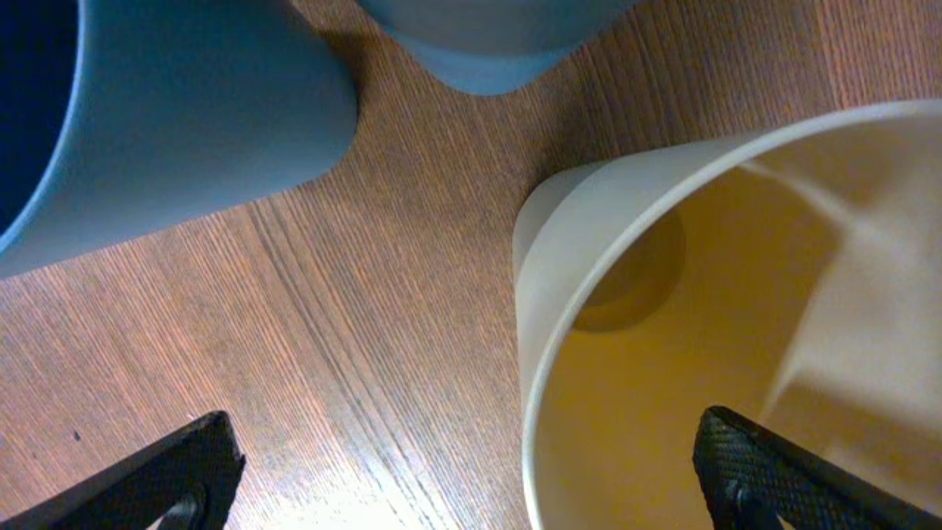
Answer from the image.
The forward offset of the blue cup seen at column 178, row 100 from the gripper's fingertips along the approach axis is 1.0 cm.
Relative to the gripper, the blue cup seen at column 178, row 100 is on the left.
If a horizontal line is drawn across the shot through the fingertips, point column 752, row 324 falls above it.
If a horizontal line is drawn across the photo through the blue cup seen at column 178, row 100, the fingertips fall below it.
